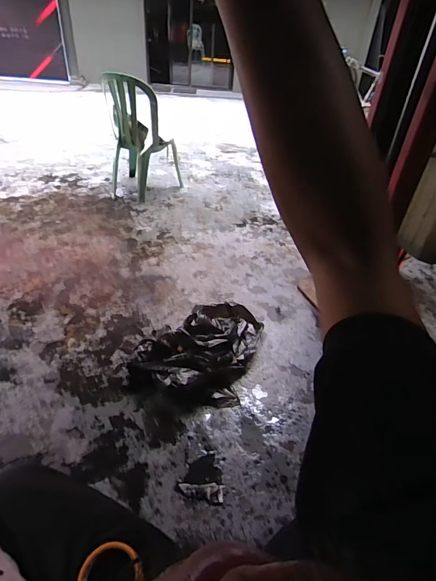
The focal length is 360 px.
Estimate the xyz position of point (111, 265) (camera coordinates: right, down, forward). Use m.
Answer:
(-0.576, -0.137, 1.955)

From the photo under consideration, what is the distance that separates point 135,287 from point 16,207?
45.76 inches

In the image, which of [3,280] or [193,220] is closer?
[3,280]

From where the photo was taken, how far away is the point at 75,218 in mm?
2289

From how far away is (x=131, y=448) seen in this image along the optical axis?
1.196 m

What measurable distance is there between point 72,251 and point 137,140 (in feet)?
2.884

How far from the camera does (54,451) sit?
1173 millimetres

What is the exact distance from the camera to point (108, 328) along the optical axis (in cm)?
160.7

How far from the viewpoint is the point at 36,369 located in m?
1.415

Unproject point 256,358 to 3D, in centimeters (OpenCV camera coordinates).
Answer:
(16.2, 28.8, 152.5)

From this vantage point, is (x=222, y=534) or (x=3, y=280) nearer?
(x=222, y=534)

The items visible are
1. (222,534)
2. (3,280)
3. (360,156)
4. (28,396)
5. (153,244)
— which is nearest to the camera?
(360,156)

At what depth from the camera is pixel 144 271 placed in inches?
75.98

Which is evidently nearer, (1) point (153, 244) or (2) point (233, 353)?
(2) point (233, 353)

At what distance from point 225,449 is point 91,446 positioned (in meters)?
0.444

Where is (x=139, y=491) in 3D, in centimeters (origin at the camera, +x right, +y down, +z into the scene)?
(-23.7, 60.6, 109.0)

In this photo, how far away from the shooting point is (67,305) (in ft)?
5.574

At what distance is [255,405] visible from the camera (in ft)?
4.400

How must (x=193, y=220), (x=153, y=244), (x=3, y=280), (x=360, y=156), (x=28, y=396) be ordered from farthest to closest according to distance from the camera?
(x=193, y=220), (x=153, y=244), (x=3, y=280), (x=28, y=396), (x=360, y=156)

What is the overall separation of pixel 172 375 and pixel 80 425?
0.354 metres

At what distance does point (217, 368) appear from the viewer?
139.1cm

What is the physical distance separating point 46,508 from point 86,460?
1.954ft

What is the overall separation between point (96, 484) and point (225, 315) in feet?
2.643
